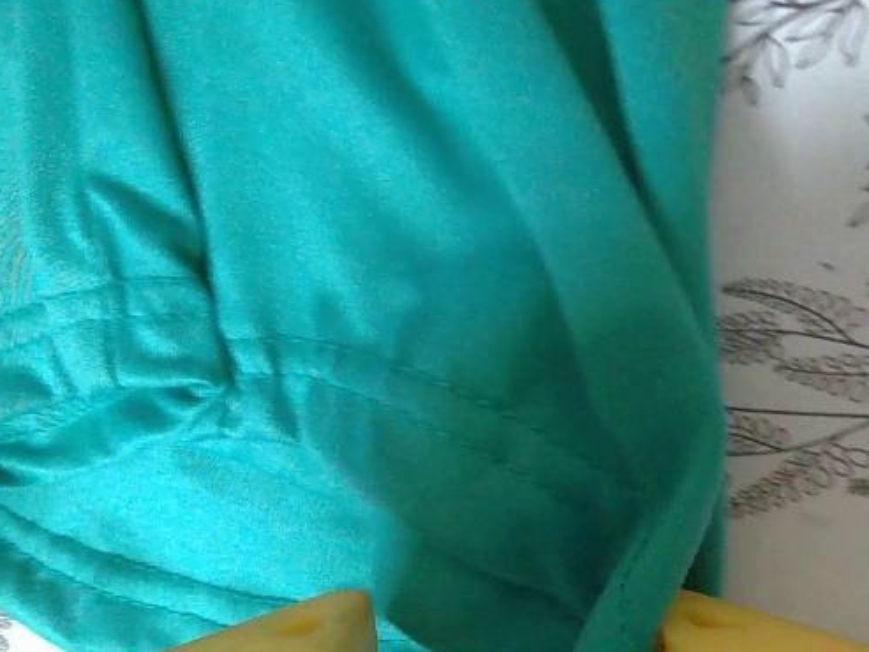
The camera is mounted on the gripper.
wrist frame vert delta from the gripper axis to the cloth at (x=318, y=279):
3.5 centimeters up
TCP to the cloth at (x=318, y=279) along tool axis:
3.9 centimeters
